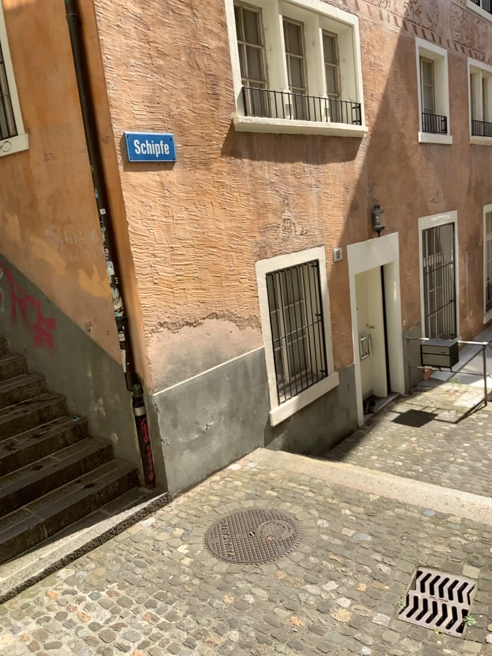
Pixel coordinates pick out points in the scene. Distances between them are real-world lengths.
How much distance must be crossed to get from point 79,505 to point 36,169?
274cm

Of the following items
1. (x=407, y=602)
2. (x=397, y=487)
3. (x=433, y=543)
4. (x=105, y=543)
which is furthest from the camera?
(x=397, y=487)

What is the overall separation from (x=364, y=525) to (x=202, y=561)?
3.93 ft

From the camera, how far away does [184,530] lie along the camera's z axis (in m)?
4.18

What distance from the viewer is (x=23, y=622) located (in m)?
3.31

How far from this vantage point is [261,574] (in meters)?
3.56

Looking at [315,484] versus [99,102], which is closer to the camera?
[99,102]

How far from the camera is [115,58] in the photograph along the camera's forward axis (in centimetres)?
400

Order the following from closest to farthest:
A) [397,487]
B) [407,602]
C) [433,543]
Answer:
[407,602], [433,543], [397,487]

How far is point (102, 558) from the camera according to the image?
3893mm

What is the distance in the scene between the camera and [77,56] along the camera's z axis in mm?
4125

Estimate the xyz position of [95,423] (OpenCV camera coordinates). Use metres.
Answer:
(-1.39, 0.88, 4.99)

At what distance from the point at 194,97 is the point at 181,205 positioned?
0.94m

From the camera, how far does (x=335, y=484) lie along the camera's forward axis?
4660 mm

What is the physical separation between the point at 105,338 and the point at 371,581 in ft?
9.02

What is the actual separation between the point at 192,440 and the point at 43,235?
7.25 ft

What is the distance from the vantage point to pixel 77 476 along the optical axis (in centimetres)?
461

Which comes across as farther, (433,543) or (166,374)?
(166,374)

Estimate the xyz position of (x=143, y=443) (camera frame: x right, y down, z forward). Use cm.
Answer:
(-87, 99, 461)

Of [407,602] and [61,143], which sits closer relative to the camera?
[407,602]

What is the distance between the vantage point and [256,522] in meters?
4.18

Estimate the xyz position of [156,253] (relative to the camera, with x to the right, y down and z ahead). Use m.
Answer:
(-0.73, -0.58, 4.43)

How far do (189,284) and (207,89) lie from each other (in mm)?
1710
